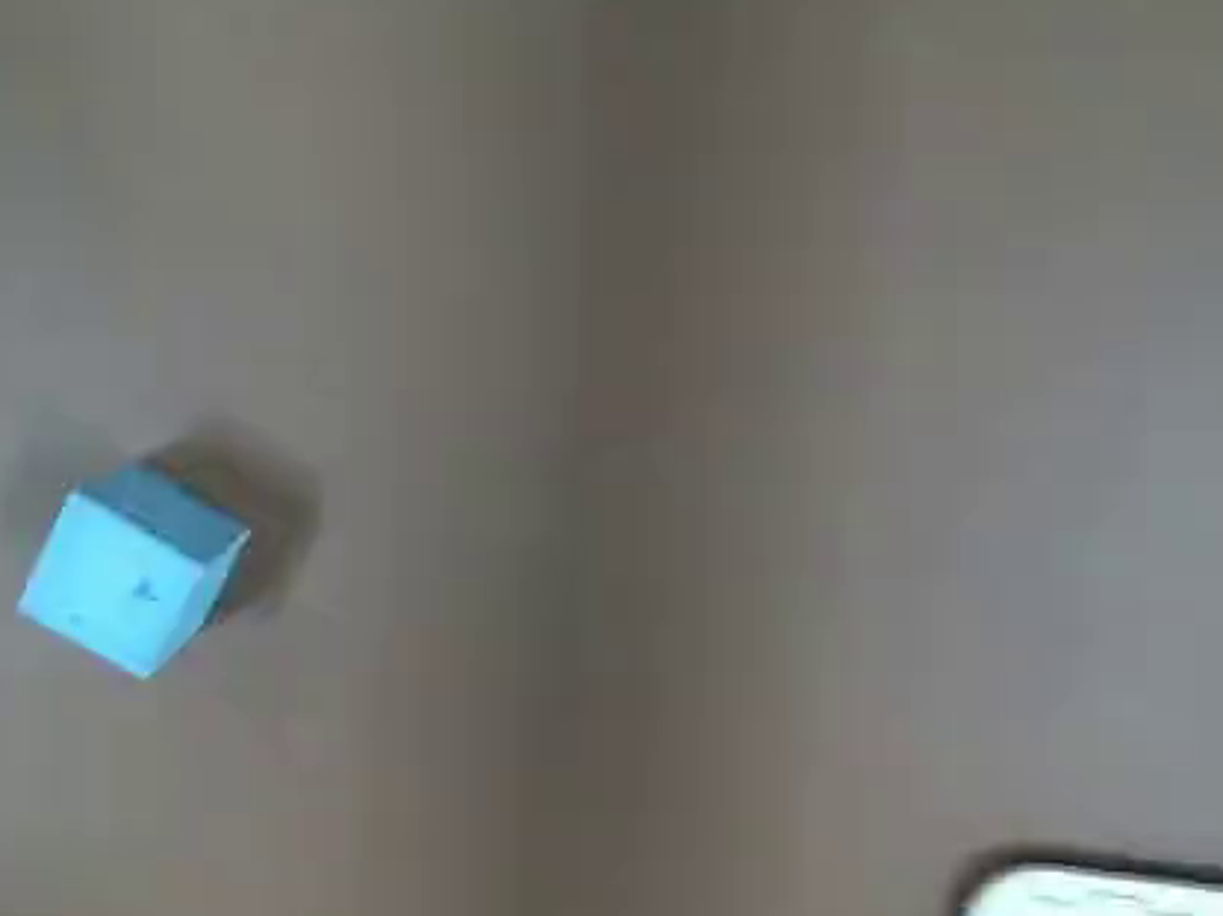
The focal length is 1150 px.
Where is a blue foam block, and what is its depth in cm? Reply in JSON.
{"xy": [128, 572], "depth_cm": 45.6}
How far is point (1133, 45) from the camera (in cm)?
43.1
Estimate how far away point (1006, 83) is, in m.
0.436
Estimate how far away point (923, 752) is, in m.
0.534
